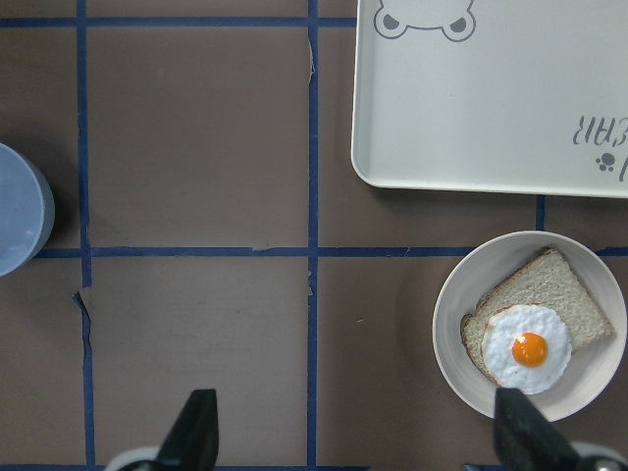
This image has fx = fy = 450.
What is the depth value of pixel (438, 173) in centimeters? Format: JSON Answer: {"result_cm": 47.4}
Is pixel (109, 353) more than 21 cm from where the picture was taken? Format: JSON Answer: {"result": true}
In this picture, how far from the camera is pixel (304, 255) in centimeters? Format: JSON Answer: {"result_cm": 48.1}
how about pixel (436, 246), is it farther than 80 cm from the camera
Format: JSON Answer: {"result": false}
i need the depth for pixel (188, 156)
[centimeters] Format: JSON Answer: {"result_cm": 47.5}
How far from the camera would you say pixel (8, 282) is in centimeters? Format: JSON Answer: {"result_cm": 48.0}
